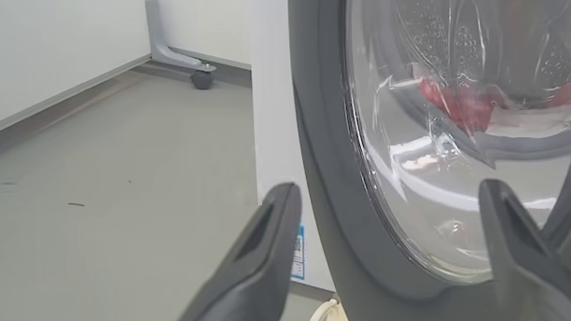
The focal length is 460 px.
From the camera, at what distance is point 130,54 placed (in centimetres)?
126.2

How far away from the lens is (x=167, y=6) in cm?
125.8

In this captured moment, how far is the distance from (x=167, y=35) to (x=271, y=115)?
33.93 inches

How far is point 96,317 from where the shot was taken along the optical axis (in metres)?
0.683

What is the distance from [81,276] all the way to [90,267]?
0.020m

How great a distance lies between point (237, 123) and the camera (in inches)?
45.20

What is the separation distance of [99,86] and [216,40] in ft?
1.057

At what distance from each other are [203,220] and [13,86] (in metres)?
0.487

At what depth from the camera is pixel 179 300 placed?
2.306 feet

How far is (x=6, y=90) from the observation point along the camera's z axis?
0.994 metres

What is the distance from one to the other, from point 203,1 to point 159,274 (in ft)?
2.402

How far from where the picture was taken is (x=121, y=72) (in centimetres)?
125.7

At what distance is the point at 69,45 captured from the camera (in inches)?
42.86

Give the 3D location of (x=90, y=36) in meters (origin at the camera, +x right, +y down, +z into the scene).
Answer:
(-0.432, -0.282, 1.129)

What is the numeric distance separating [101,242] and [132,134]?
34.3 cm

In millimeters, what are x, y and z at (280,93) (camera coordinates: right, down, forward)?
(-4, -76, 529)

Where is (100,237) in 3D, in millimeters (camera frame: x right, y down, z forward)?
(-293, 124, 818)

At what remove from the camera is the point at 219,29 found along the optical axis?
1230 mm
